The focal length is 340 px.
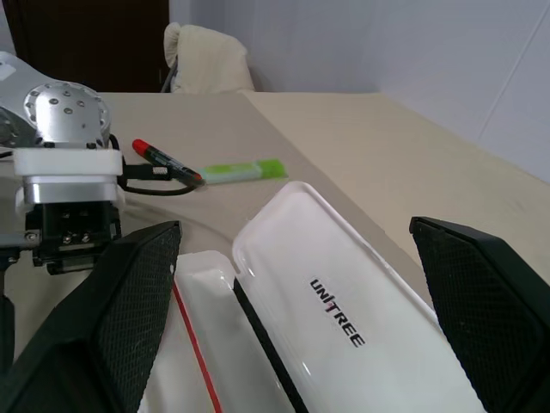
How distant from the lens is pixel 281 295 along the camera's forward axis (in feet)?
0.72

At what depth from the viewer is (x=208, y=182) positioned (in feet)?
1.28

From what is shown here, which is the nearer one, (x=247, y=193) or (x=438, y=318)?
(x=438, y=318)

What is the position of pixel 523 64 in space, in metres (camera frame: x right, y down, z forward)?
(0.461, -0.259, 0.612)

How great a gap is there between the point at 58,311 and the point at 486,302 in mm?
82

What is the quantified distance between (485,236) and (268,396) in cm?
17.4

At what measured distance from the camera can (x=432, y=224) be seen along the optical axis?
93 mm

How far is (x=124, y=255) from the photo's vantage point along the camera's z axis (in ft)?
0.23

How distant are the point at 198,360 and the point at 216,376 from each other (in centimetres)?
1.6

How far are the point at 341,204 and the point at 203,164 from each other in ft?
0.57

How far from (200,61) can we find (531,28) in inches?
33.59

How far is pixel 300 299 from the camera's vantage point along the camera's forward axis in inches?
8.28

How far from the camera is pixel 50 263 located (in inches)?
7.91

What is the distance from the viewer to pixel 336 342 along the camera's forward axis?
189 mm

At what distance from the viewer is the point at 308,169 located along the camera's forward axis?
461mm

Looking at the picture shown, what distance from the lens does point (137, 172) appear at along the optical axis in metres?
0.26

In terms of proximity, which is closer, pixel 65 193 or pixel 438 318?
pixel 438 318

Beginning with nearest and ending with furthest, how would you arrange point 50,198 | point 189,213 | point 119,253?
point 119,253
point 50,198
point 189,213

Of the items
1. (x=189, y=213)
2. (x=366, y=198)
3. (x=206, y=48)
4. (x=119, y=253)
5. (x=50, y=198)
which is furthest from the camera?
(x=206, y=48)

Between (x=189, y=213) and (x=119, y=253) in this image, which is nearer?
(x=119, y=253)

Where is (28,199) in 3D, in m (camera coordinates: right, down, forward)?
(-0.130, -0.004, 0.181)

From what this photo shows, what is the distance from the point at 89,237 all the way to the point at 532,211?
0.56 m

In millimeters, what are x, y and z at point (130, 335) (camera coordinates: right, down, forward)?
(-28, 26, 67)
